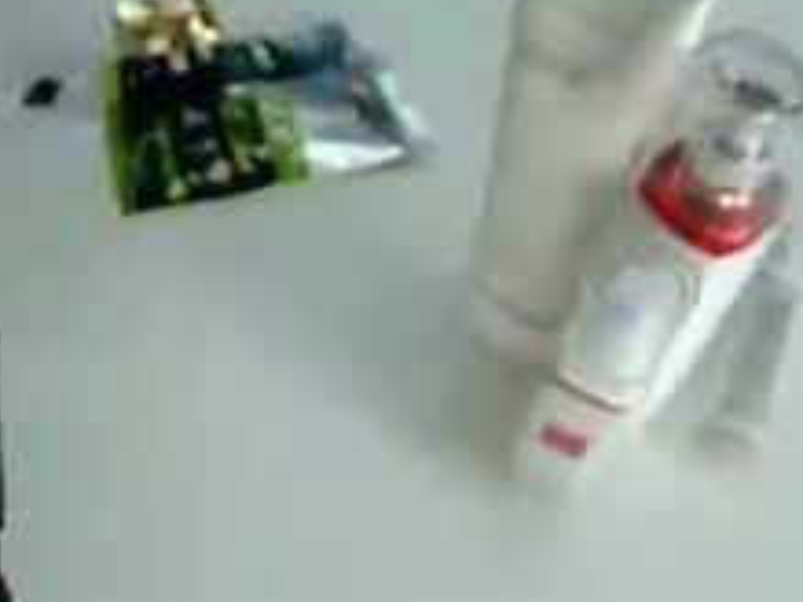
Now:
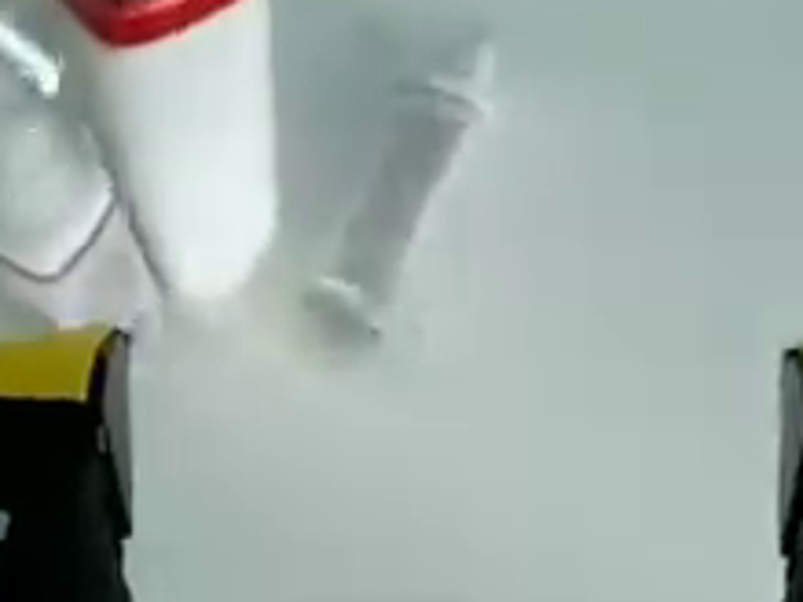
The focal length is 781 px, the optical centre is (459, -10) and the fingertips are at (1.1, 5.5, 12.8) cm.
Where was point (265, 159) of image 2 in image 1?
[709, 332]
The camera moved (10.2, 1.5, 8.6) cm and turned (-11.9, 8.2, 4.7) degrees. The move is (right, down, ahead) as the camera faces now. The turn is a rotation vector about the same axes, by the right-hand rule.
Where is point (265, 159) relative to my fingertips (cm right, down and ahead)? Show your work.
Same point in image 1: (709, 332)
Lens distortion: too large to triangulate
Depth ≈ 18.3 cm
Right of the camera ≈ -4.7 cm
Down from the camera ≈ 4.1 cm
From the fingertips = (right, down, depth) − fingertips = (-4.7, 4.1, 18.3) − (1.1, 5.5, 12.8) = (-5.8, -1.4, 5.5) cm
Between the fingers? no
